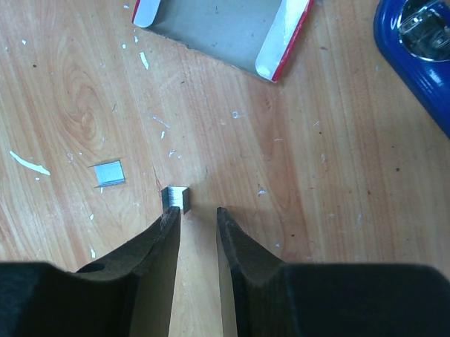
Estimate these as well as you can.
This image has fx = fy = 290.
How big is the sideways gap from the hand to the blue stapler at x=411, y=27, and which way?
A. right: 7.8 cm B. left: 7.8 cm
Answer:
A.
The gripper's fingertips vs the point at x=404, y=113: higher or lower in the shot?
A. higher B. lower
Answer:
B.
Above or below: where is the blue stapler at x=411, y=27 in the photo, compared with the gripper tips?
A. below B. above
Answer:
B.
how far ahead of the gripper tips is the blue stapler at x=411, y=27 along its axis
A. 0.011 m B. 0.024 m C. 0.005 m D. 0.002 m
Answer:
B.
